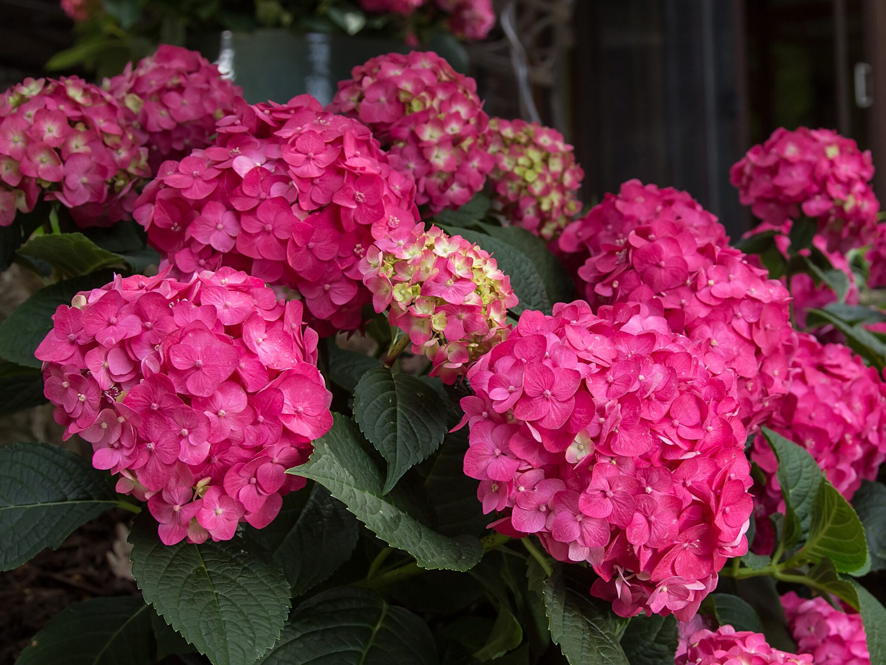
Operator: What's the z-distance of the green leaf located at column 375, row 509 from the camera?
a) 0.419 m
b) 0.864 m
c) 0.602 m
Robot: c)
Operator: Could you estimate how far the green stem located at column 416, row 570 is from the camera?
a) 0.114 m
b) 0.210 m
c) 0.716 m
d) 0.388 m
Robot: c)
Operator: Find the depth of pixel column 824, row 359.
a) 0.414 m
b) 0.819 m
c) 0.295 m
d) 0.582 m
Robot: b)
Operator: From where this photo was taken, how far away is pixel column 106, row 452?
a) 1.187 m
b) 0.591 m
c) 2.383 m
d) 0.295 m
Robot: b)
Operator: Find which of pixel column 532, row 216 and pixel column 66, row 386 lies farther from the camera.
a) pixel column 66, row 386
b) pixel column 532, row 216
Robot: b)
